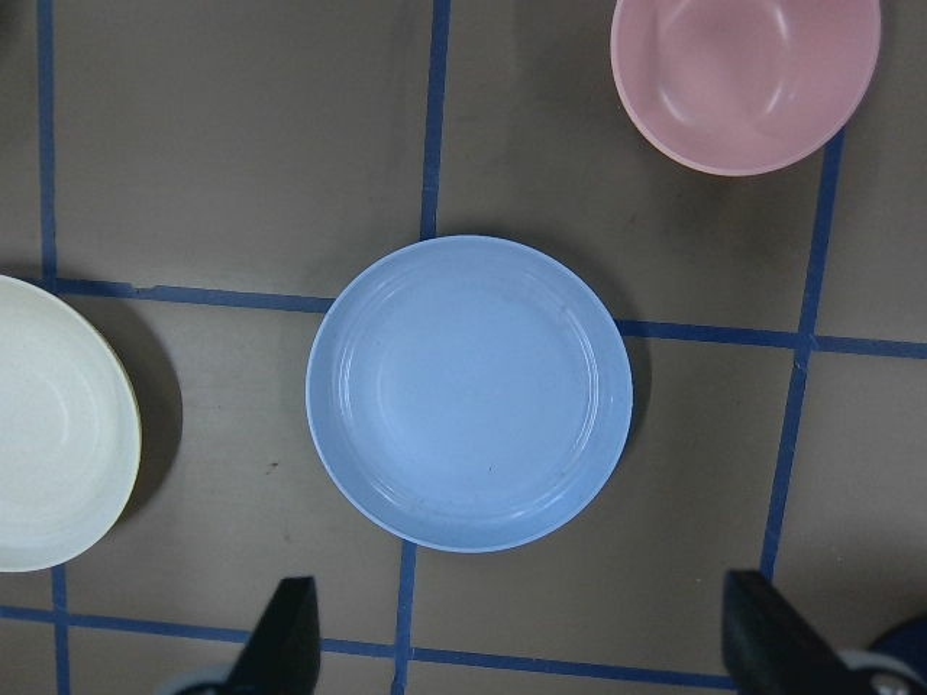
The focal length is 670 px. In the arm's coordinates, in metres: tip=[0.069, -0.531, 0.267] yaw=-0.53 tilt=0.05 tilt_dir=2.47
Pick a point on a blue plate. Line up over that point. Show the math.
Blue plate: at (468, 380)
Spot straight below the gripper: (507, 392)
Gap right in the picture ~ -0.025 m
Gap up in the picture ~ 0.009 m
Picture right, in the arm's axes = (cos(yaw), sin(yaw)) = (cos(-0.53), sin(-0.53)) = (0.863, -0.506)
Picture up, in the arm's axes = (-sin(yaw), cos(yaw)) = (0.506, 0.863)
Move = gap right * picture right + gap up * picture up = -0.025 * (0.863, -0.506) + 0.009 * (0.506, 0.863) = (-0.017, 0.020) m
New position = tip + move = (0.069, -0.531) + (-0.017, 0.020) = (0.052, -0.511) m
Length of the move = sqrt((-0.017)**2 + 0.020**2) = 0.026 m
Lined up before moving (within 0.02 m)? 0.026 >= 0.02, so no
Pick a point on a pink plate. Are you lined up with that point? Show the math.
Pink plate: at (735, 86)
Spot straight below the gripper: (507, 392)
Gap right in the picture ~ 0.134 m
Gap up in the picture ~ 0.182 m
Picture right, in the arm's axes = (cos(yaw), sin(yaw)) = (cos(-0.53), sin(-0.53)) = (0.863, -0.506)
Picture up, in the arm's axes = (-sin(yaw), cos(yaw)) = (0.506, 0.863)
Move = gap right * picture right + gap up * picture up = 0.134 * (0.863, -0.506) + 0.182 * (0.506, 0.863) = (0.208, 0.089) m
New position = tip + move = (0.069, -0.531) + (0.208, 0.089) = (0.277, -0.442) m
Length of the move = sqrt(0.208**2 + 0.089**2) = 0.226 m
Lined up (within 0.02 m)? 0.226 >= 0.02, so no
